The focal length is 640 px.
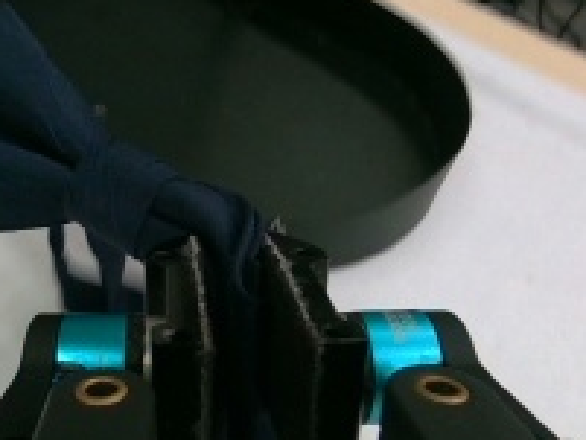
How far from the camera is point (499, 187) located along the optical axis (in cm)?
28.2

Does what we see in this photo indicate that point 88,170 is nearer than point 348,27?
Yes

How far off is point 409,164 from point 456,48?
0.336ft

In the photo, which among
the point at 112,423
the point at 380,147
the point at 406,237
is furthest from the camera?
the point at 380,147

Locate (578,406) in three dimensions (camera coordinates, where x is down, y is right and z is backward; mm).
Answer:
(60, 89, -217)

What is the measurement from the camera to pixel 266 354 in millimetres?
90

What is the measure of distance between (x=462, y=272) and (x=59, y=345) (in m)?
0.191

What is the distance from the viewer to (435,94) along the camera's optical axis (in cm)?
28.6

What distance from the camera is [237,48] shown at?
12.48 inches

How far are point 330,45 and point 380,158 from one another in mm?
76

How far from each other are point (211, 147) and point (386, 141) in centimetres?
7.5

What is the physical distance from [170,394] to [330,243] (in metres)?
0.148

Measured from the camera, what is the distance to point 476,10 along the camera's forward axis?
394 millimetres

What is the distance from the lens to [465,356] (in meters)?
0.082

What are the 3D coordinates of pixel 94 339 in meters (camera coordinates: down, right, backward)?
(0.016, -0.026, -0.079)

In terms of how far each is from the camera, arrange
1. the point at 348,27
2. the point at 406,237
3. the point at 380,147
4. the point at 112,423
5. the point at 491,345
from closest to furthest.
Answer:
the point at 112,423, the point at 491,345, the point at 406,237, the point at 380,147, the point at 348,27

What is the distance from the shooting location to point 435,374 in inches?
2.85

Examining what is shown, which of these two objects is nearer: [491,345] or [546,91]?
[491,345]

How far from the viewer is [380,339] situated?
0.082 meters

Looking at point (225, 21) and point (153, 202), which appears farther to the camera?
point (225, 21)

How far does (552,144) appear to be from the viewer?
308mm

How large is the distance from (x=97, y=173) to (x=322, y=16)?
0.252 metres

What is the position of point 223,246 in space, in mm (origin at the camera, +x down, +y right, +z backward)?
(4, -10, -93)
